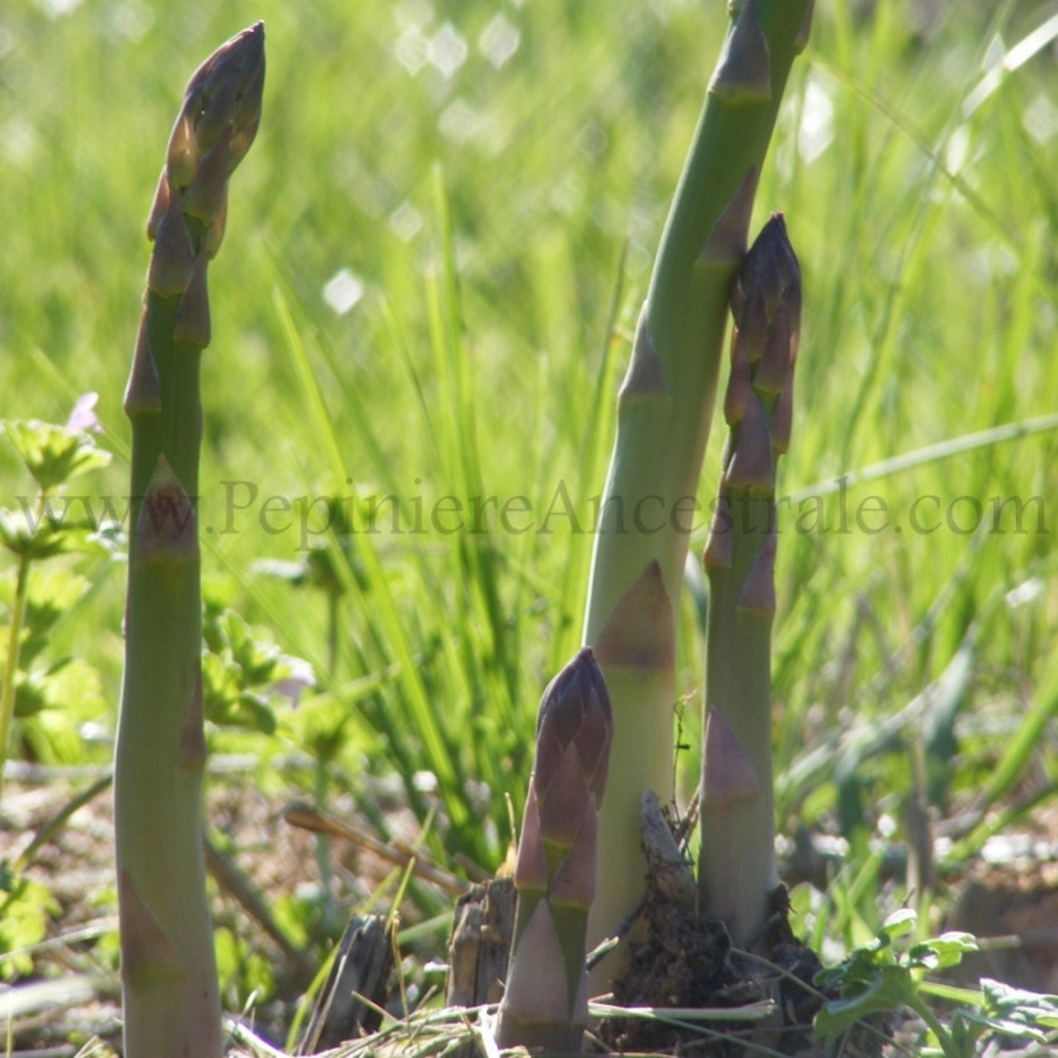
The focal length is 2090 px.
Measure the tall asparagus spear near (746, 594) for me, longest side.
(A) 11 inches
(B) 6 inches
(B)

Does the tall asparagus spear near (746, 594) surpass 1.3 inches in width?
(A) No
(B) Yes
(A)

